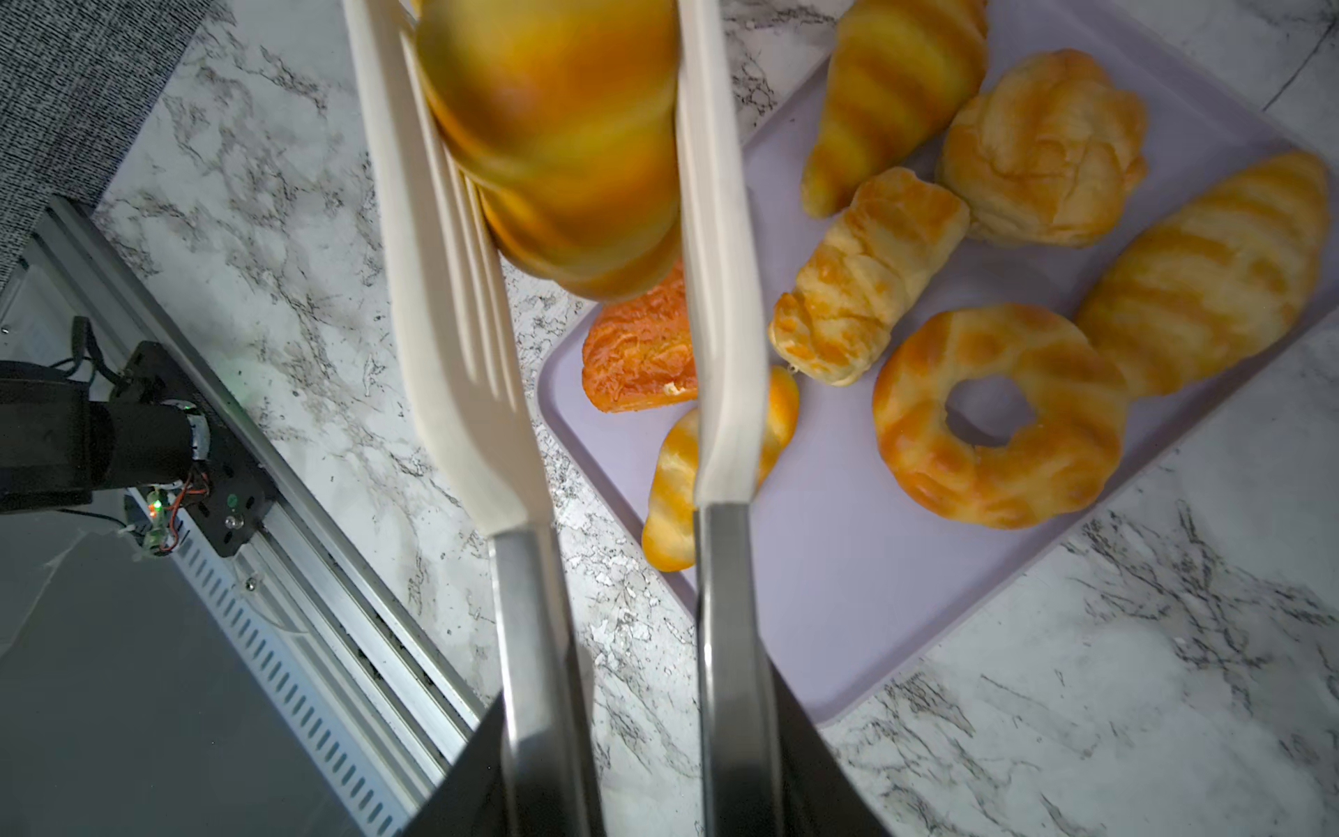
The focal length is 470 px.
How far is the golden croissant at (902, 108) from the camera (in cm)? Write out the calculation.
Actual size ~ 6.6 cm
Endpoints: (826, 91), (950, 120)
Apparent size = sqrt((950 - 826)**2 + (120 - 91)**2) = 127 px
Depth = focal length * actual size / apparent size = 470 * 6.6 / 127 = 24.4 cm
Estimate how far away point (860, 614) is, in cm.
26.8
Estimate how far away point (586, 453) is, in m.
0.317
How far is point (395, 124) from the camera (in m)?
0.070
